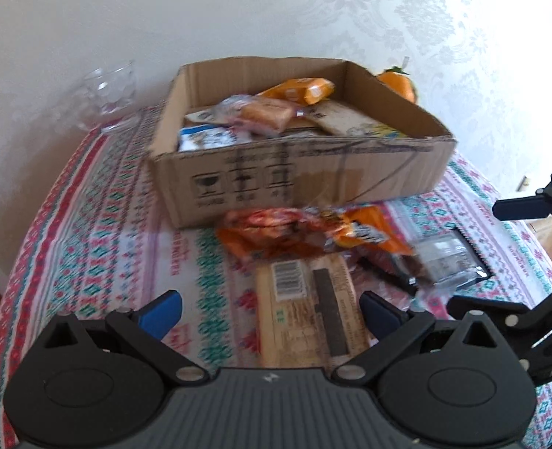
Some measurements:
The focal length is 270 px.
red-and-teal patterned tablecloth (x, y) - x=100, y=217
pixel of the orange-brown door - no orange-brown door in this image
